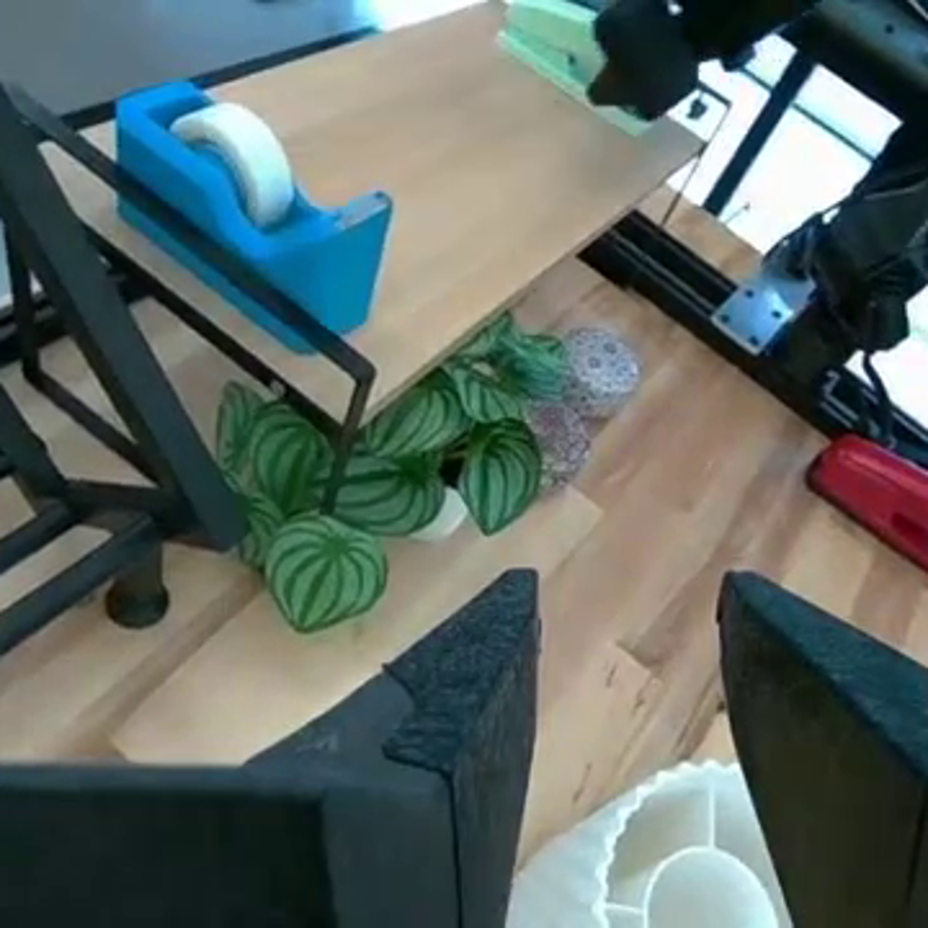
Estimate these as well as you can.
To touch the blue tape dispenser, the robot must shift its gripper 14.4 cm left, 6.5 cm up and 25.1 cm forward.
